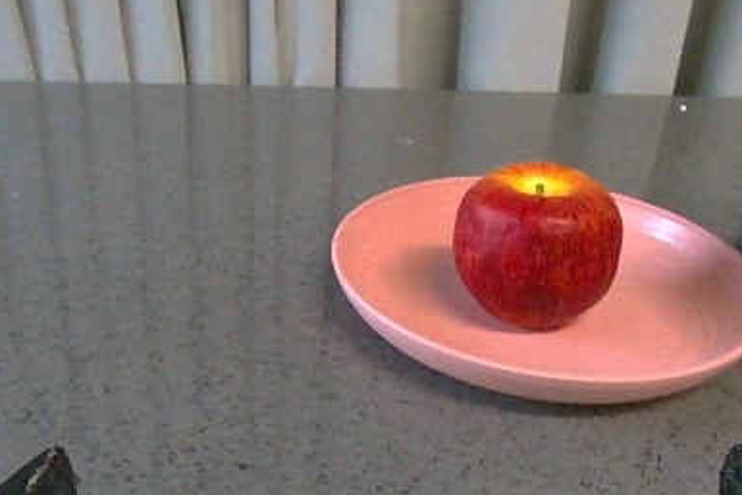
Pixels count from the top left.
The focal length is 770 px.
Query: Was the camera aimed too far right to have the apple centred?
[A] no [B] yes
Result: A
Query: If a crop mistakenly cut the apple out of the photo, which half was removed, left or right?
[A] right [B] left
Result: A
